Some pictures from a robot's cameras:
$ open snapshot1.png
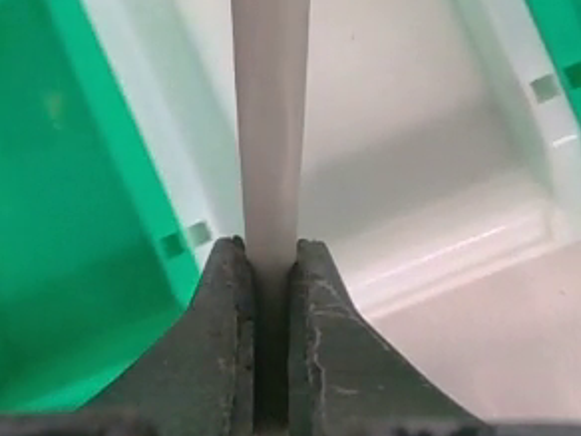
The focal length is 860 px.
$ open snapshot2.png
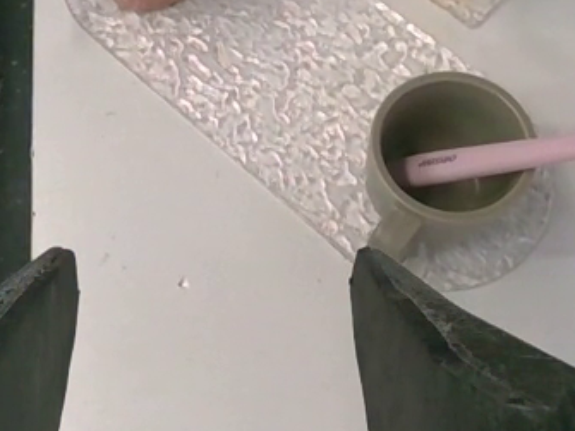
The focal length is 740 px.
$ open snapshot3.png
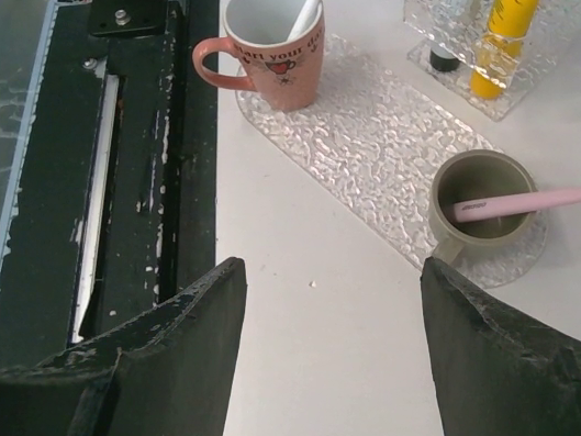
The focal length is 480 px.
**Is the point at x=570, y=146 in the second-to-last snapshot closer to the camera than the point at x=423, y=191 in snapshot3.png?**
Yes.

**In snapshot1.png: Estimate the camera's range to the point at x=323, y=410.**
~77 millimetres.

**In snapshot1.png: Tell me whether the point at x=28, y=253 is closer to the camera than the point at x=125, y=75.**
No.

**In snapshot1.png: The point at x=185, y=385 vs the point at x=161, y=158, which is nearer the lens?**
The point at x=185, y=385.

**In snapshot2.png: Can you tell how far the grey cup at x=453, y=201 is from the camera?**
~323 millimetres.

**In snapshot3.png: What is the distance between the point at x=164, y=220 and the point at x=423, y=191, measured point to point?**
~200 millimetres.

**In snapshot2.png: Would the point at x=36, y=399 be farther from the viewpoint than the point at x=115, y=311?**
No.

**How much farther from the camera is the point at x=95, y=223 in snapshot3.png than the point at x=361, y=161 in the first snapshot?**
52 millimetres.

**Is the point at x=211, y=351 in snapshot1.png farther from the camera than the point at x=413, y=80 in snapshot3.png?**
No.

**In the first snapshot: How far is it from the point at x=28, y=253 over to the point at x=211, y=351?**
~272 millimetres.

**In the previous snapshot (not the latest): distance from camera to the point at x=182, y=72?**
~373 millimetres.

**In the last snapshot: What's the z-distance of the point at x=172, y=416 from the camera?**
~85 millimetres.

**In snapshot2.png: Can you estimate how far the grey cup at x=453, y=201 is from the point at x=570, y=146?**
~56 millimetres.

